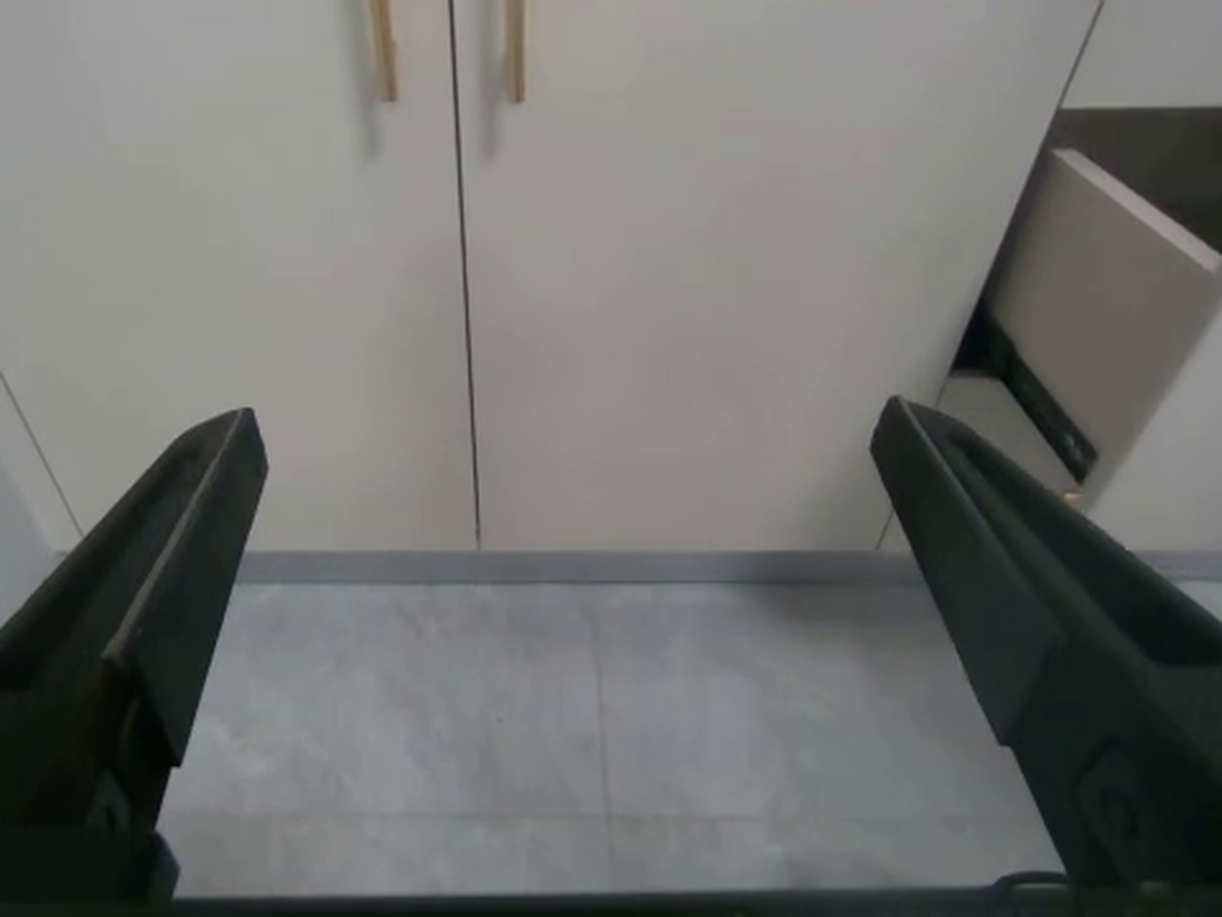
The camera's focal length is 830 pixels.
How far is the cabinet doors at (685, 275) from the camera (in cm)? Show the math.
Actual span ≈ 40.2 cm
Edges: (467, 275), (983, 275)
Span in the image = 983 − 467 = 516 px
Depth = focal length × actual span ÷ span in the image = 830 × 40.2 ÷ 516 = 64.7 cm
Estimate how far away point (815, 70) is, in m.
0.53
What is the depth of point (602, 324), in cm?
66.7
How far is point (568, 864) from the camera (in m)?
0.74
